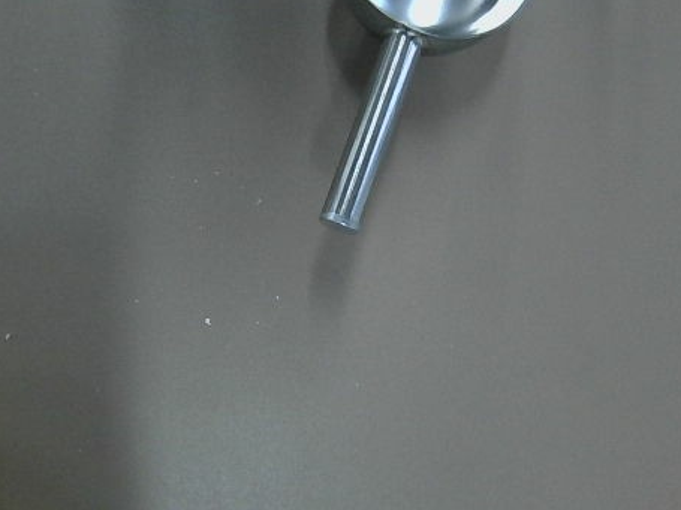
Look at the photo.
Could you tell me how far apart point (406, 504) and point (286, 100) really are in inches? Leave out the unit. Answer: 8.6
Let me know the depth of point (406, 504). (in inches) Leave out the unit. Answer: 14.4
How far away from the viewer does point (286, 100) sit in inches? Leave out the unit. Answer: 13.8
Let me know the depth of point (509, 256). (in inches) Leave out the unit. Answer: 14.6
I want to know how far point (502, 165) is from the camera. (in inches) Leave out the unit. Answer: 14.6
